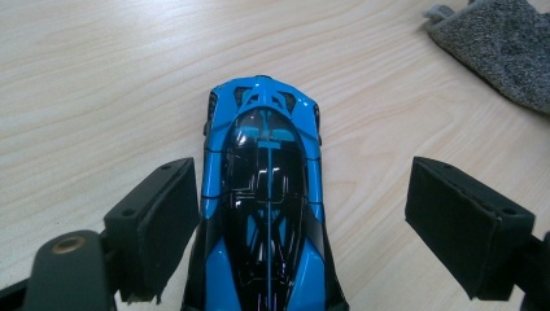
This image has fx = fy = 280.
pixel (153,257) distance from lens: 3 inches
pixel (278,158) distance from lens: 6 inches
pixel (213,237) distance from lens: 5 inches
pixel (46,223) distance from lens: 5 inches
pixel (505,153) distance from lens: 9 inches
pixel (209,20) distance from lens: 9 inches
